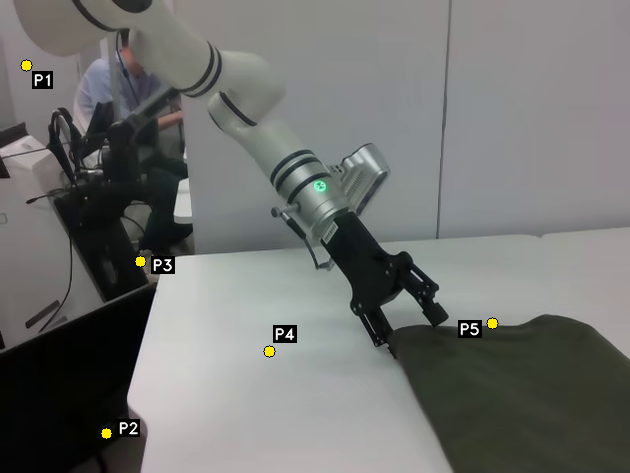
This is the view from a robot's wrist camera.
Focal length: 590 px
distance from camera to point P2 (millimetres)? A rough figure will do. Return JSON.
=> {"estimate_mm": 784}
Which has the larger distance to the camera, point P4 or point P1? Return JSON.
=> {"estimate": "point P1"}
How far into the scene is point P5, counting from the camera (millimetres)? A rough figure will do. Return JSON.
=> {"estimate_mm": 683}
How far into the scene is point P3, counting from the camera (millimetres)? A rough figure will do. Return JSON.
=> {"estimate_mm": 2157}
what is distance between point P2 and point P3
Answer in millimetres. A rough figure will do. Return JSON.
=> {"estimate_mm": 1432}
